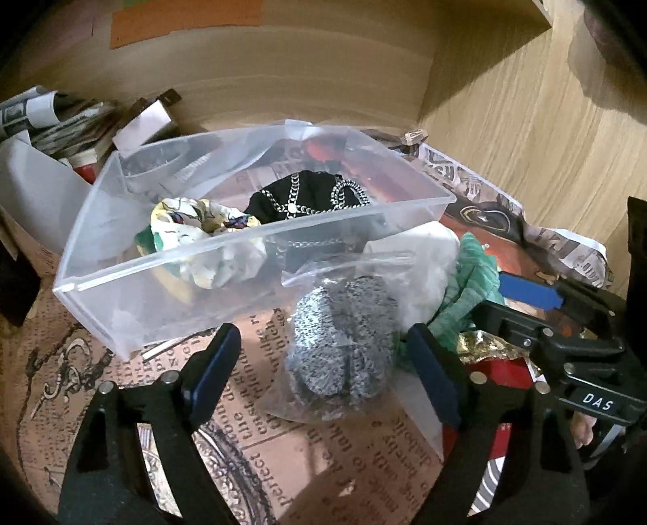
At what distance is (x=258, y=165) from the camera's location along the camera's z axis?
25.3 centimetres

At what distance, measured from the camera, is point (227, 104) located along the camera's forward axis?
0.277 meters

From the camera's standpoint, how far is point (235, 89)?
0.265 m

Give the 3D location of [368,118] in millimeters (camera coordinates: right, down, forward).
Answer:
(80, -253, 381)

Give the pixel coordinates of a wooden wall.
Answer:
(526,133)

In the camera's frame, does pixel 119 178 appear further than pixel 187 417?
Yes

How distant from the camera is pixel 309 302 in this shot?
0.411 ft

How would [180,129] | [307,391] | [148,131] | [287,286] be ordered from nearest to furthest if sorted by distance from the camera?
[307,391]
[287,286]
[148,131]
[180,129]

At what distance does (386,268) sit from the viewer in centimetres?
13.9

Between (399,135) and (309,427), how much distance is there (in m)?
0.482

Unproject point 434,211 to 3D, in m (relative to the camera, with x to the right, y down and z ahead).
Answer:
(0.080, -0.036, 0.164)

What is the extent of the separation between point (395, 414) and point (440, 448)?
0.128ft

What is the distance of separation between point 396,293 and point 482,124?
353 mm

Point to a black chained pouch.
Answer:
(307, 194)

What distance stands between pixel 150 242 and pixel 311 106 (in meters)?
0.310

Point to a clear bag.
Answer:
[340, 347]

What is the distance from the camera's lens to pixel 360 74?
0.311m

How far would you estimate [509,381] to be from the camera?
113 mm

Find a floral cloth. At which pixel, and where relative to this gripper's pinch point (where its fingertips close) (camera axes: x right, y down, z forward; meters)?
(193,213), offset (-0.078, -0.063, 0.003)

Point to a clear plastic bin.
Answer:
(258, 242)

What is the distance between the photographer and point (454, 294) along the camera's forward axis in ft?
0.447

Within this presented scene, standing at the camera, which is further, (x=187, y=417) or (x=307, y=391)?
(x=307, y=391)
